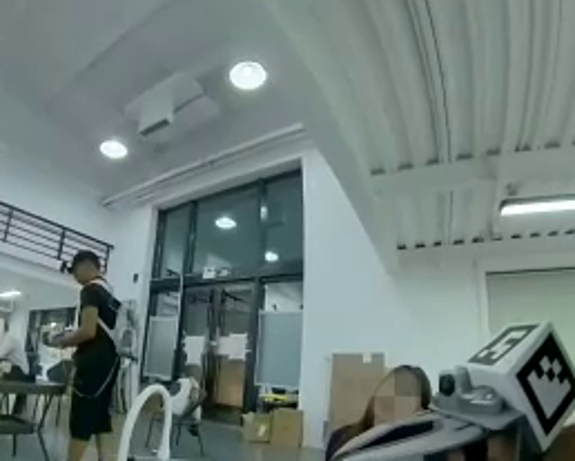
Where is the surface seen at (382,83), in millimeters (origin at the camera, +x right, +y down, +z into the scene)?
(619, -912, 2223)

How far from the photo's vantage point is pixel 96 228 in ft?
21.89

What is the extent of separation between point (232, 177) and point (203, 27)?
8.508 feet

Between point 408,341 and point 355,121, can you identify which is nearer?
point 355,121

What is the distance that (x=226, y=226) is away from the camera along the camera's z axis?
6.59m

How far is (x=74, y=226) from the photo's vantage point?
20.274 feet

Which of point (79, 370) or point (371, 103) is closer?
point (79, 370)

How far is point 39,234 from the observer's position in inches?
210.86

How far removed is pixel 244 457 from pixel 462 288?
10.725ft

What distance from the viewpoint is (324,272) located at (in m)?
5.04

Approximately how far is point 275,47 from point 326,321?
12.352 ft

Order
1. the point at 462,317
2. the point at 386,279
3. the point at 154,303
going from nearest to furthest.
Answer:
the point at 462,317 < the point at 386,279 < the point at 154,303

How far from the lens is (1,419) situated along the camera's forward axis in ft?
4.64

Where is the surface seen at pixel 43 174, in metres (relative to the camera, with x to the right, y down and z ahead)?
(-4.855, -1.424, 5.815)

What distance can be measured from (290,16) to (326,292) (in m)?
3.81

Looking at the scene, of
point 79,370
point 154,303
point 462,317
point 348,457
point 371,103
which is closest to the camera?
point 348,457

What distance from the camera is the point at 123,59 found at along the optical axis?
16.547 ft

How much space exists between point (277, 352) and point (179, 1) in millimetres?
5416

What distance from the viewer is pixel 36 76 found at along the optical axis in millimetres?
4812

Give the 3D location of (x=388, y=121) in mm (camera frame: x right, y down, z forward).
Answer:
(732, -769, 2550)

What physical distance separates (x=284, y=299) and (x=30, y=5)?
238.14 inches

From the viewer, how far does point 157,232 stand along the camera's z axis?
7.06m
